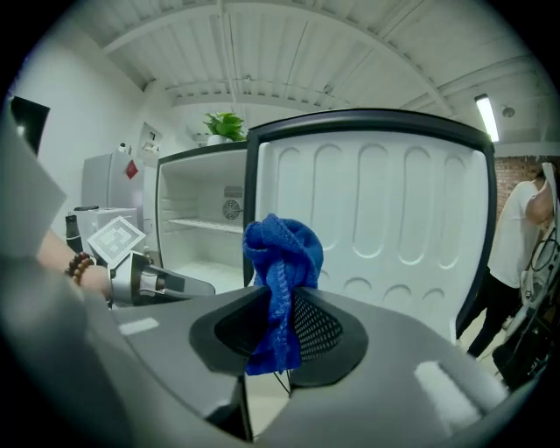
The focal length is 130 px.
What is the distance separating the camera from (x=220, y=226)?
375 millimetres

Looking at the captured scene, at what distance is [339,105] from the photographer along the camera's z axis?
175.9cm

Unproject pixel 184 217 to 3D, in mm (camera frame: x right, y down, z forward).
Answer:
(-405, -14, 472)

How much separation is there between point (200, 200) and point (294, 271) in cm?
60.7

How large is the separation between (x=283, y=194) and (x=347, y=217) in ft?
0.334

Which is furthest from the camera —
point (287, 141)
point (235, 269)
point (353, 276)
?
point (235, 269)

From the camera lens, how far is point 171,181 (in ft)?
1.287

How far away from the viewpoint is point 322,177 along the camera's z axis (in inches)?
6.94

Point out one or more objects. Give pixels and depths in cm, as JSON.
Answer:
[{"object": "cloth", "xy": [282, 262], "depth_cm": 10.0}]

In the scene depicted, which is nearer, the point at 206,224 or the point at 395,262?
the point at 395,262

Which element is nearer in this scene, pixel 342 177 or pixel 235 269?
pixel 342 177

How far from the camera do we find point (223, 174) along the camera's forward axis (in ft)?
1.592

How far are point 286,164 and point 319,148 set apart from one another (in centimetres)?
5.7

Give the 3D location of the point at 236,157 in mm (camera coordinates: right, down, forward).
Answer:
(-119, -163, 314)

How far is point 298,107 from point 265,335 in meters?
2.740

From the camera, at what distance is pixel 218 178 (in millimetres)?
526

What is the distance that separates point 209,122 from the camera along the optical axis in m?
0.387

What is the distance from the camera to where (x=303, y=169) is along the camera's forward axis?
0.618 ft
